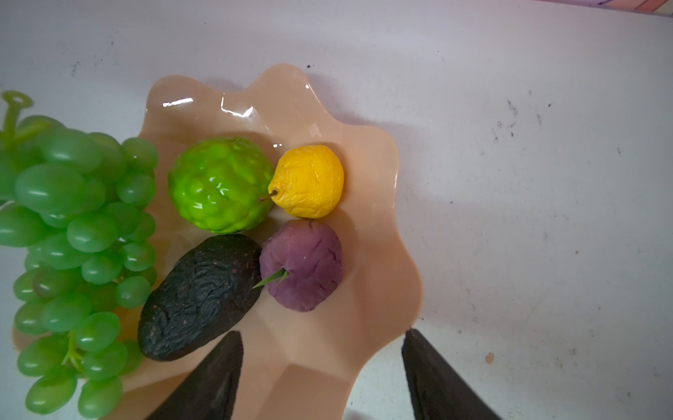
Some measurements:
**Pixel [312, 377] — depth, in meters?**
0.147 meters

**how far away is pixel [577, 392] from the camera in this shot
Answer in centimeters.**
17.4 centimeters

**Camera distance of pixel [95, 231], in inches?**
4.8 inches

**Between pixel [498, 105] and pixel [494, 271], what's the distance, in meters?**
0.161 meters

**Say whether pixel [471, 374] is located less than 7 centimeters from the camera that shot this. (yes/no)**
No

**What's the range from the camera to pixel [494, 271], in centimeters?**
20.0 centimeters

